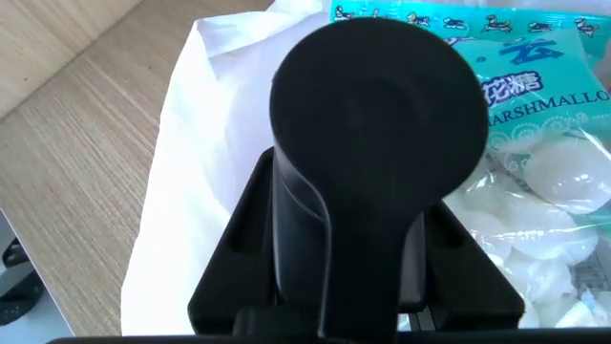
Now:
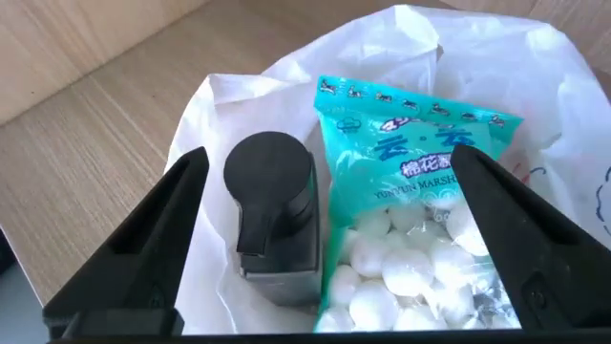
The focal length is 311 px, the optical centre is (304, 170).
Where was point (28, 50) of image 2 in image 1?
[9, 31]
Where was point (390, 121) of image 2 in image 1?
hidden
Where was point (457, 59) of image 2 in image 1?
out of view
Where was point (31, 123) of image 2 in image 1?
[30, 113]
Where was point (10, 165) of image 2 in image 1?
[13, 159]
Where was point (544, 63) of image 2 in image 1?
out of view
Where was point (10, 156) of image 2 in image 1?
[13, 149]
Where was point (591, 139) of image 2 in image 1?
out of view
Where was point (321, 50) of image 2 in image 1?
out of view
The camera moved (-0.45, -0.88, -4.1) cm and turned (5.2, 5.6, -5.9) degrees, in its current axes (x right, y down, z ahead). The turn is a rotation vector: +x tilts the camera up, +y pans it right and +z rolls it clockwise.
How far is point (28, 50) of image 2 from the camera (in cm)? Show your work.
In image 1: (9, 31)
Lens distortion: small
Without the rotation = (9, 31) rotated by (-5.2, -5.6, 5.9) degrees = (-24, 19)
Disparity in x = -24 - 28 = -52 px
Pixels from centre = -24 - 304 = -328 px
Depth = (focal length · move right - pixels from centre · move ahead) / disparity = (311 · (-0.45) - (-328) · (-4.1)) / (-52) = (-139.95 - 1344.8) / (-52) = -1484.75 / (-52) = 28.6 cm
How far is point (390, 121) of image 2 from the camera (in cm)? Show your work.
In image 1: hidden, so can't triangulate
Depth by eye ≈ 18.5 cm
